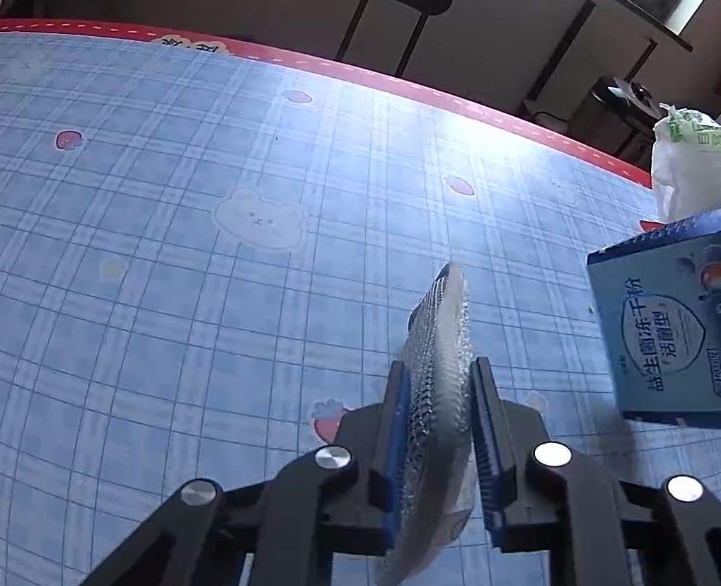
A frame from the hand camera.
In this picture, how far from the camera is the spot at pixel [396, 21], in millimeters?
1083 mm.
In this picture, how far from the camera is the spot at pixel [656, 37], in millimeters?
1094 mm.
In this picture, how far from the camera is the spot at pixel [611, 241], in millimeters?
413 mm.
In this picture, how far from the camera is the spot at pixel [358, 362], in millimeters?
258 mm.
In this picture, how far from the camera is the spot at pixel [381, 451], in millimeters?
83 mm.
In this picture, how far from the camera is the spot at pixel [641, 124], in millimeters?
997 mm.
